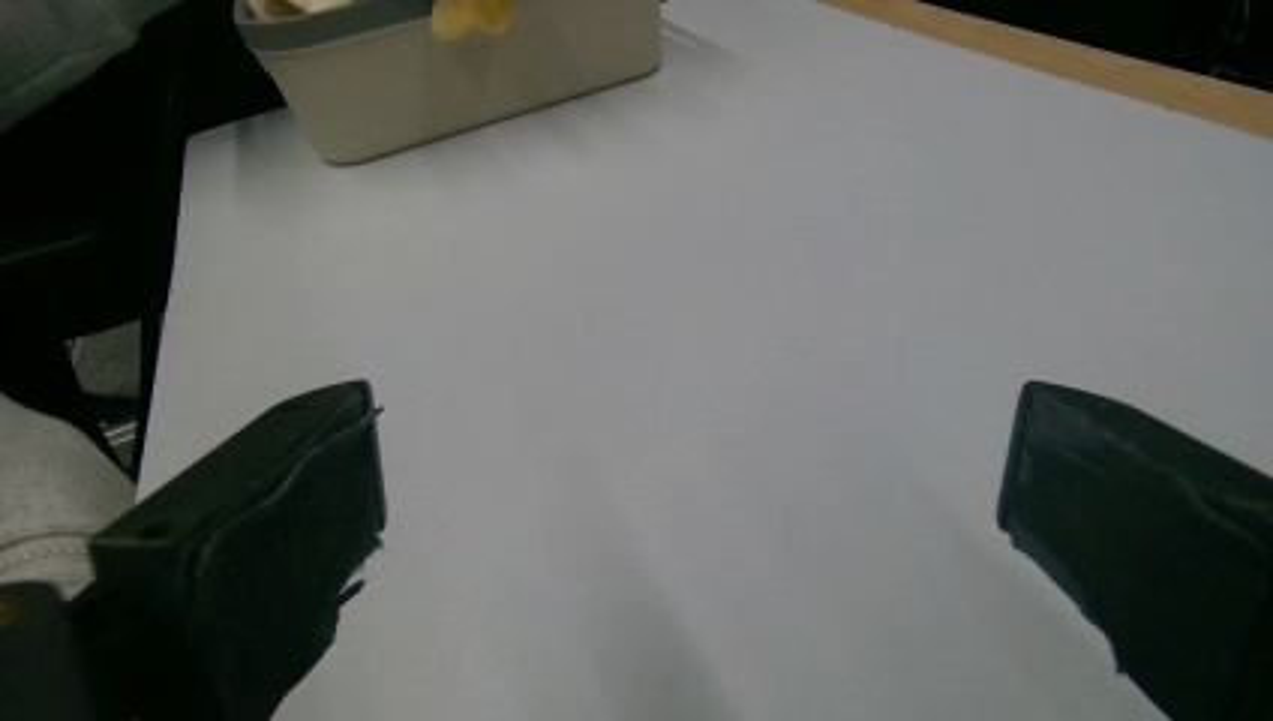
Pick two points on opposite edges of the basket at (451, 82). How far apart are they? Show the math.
Real size ≈ 21.6 cm
Edges: (277, 82), (625, 82)
Size in pixels = 625 - 277 = 348 px
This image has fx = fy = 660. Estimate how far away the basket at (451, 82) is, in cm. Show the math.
Distance = focal length · real size / size in pixels = 660 · 21.6 / 348 = 41.0 cm
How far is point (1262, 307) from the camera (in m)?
0.231
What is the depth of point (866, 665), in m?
0.162
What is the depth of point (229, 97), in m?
0.505
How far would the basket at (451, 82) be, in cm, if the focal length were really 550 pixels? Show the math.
Distance = focal length · real size / size in pixels = 550 · 21.6 / 348 = 34.1 cm
